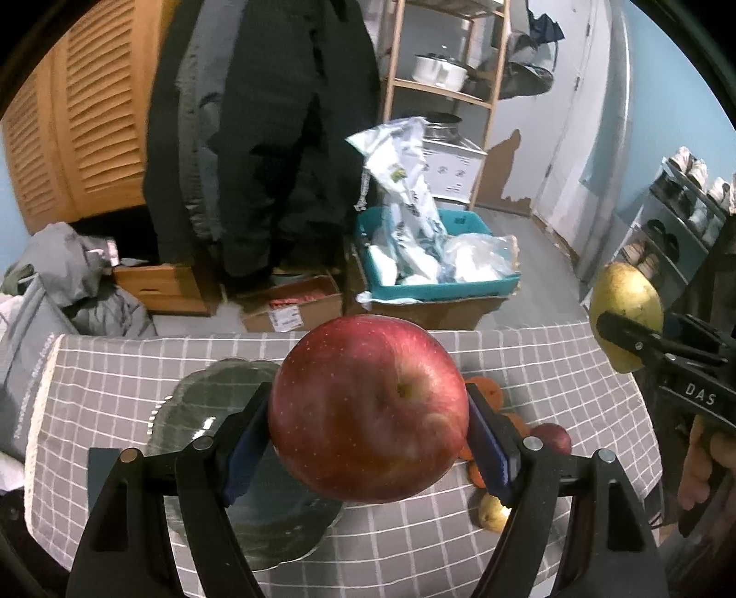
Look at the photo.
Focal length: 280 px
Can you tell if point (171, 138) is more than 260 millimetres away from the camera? Yep.
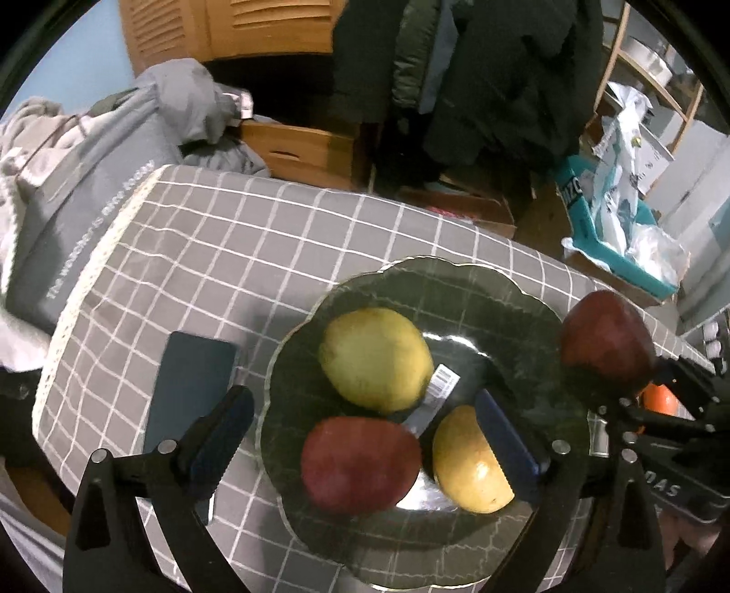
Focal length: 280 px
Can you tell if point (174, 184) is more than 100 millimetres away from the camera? Yep.
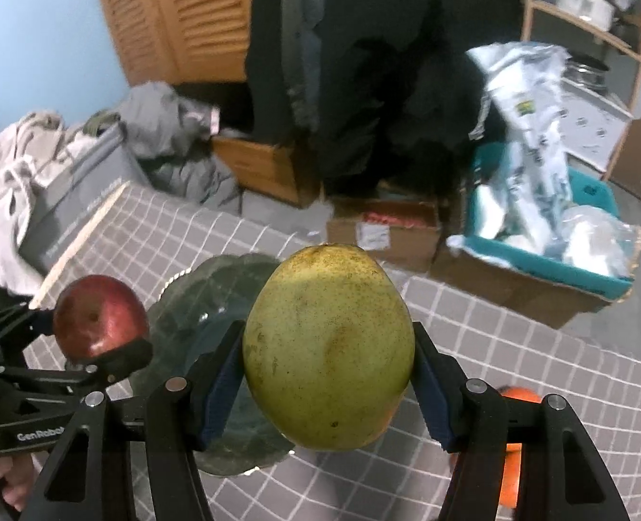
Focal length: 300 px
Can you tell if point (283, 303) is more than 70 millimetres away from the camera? Yep.
